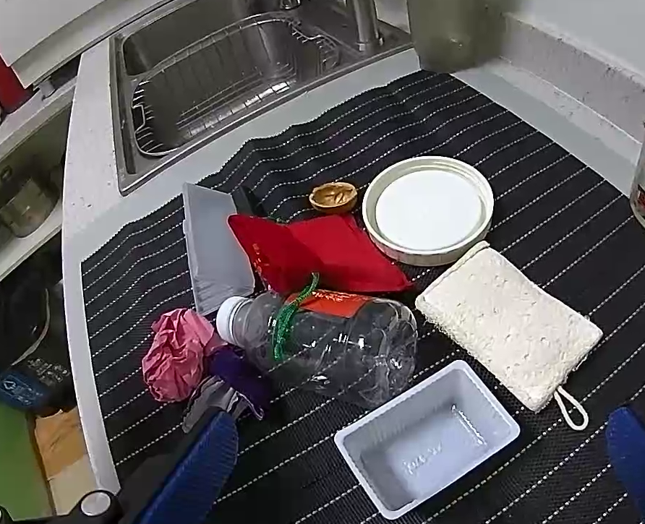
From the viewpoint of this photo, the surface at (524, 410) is 22.9 centimeters away.
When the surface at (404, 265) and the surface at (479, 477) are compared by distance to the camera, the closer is the surface at (479, 477).
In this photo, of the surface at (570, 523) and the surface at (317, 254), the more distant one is the surface at (317, 254).
